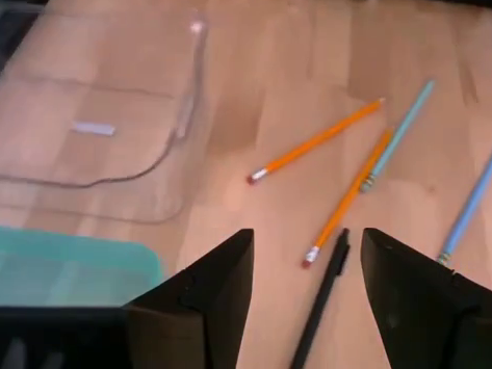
To line up the gripper with the blue pencil near column 465, row 217, which way, left or right, should the gripper be moved in the camera's view?
right
Numbering them 1 and 2 from the right in this photo, which gets number 1, the blue pencil near column 465, row 217 or the black pen near column 340, row 253?
the blue pencil
Scanning this image right to left, as in Arabic, would you reach the black pen near column 340, row 253 after or before the centre?
before
If the left half of the photo were blacked out, could you still see the part of the teal bin near column 11, row 266?
no
